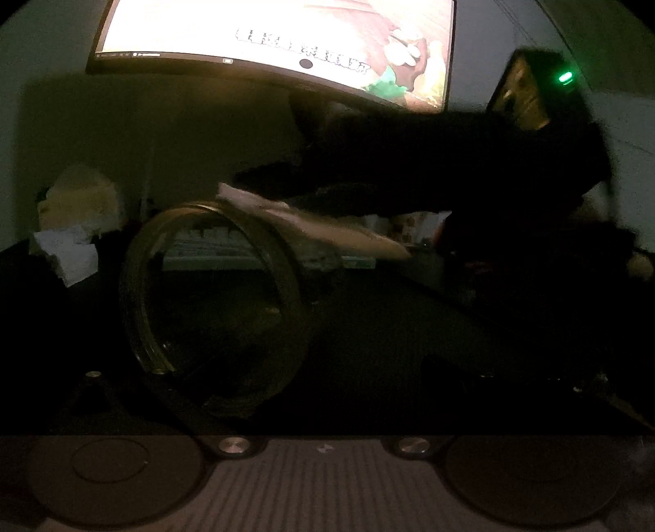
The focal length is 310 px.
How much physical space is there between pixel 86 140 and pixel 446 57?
30.69 inches

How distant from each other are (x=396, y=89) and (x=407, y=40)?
0.124m

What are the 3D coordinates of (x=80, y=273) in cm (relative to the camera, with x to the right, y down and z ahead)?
(-27.1, -1.7, 26.3)

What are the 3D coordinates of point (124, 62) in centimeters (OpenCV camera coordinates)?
(-25.2, -28.5, 24.7)

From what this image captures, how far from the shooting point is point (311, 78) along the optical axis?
0.367 metres

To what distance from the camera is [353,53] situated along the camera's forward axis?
38.7cm

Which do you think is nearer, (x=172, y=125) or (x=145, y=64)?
(x=145, y=64)

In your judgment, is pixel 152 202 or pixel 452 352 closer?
pixel 452 352

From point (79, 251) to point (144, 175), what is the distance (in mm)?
335

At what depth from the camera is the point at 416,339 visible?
25.5 centimetres

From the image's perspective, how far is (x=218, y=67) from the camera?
30.9 centimetres

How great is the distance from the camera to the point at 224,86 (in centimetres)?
52.5

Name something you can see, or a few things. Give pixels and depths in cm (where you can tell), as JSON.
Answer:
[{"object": "white paper towel", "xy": [327, 233]}, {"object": "lit curved monitor", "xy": [278, 37], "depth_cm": 32.2}, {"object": "tissue pack", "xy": [77, 204], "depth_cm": 36.5}, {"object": "clear glass jar", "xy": [213, 302]}]

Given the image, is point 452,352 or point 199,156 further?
point 199,156

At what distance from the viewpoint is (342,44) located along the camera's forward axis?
371 mm

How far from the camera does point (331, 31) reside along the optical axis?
1.166ft

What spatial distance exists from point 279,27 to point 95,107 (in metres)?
0.424

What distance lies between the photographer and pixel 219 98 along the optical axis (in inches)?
20.99
